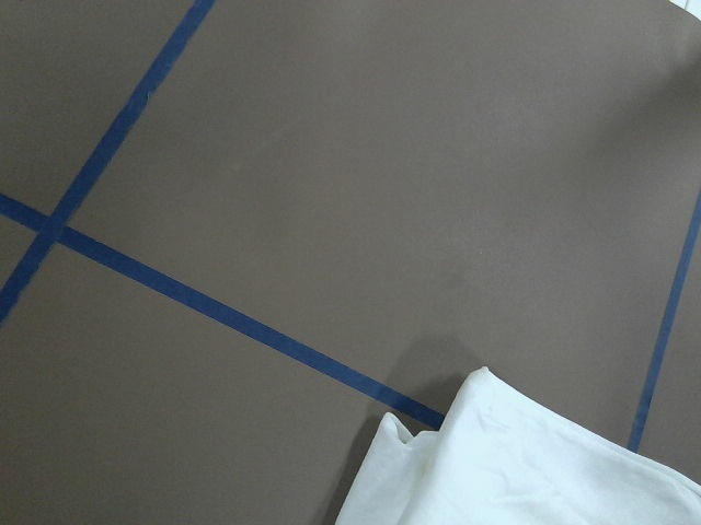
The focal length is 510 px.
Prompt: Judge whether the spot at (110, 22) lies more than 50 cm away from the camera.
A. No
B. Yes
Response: A

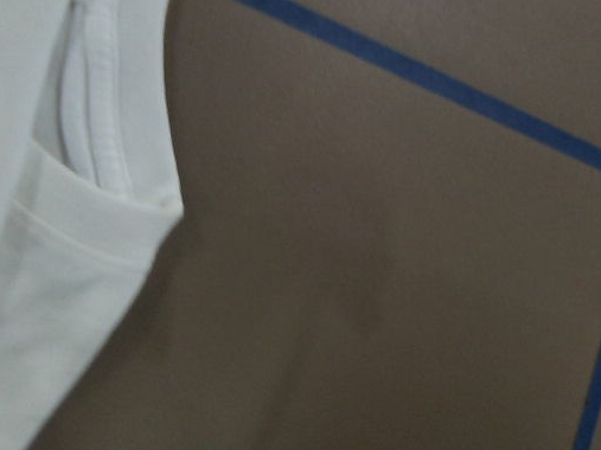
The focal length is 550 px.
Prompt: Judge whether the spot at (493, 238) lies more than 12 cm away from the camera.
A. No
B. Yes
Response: B

